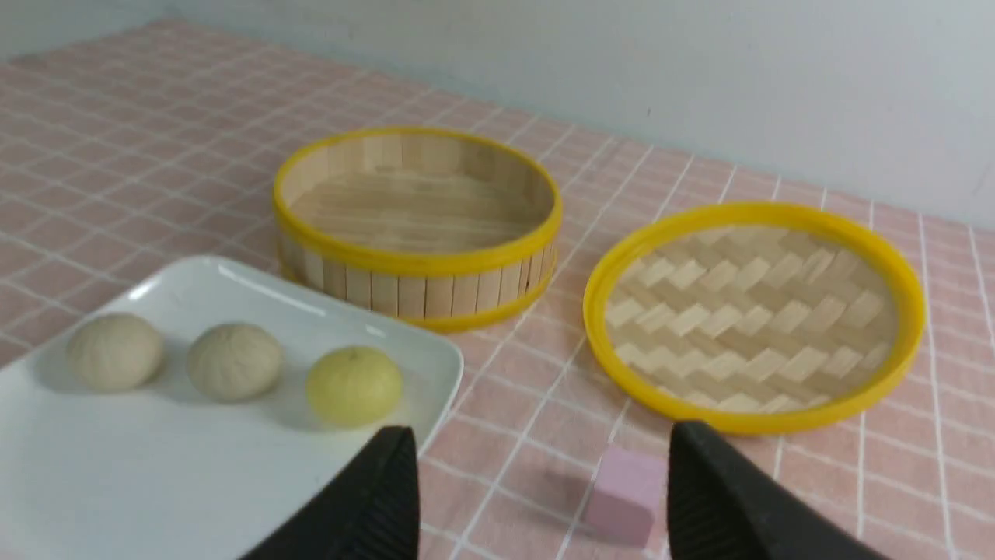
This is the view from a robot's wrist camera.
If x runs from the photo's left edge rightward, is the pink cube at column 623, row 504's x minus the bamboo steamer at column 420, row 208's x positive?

Yes.

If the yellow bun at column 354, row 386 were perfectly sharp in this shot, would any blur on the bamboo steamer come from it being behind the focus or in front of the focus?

Behind the focus.

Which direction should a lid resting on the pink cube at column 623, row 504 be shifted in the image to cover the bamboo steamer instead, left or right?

Left.

